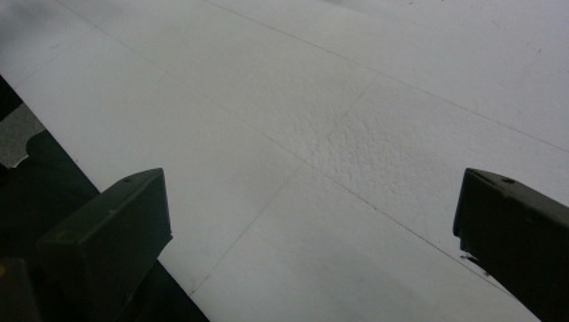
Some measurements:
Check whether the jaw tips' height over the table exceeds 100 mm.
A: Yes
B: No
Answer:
B
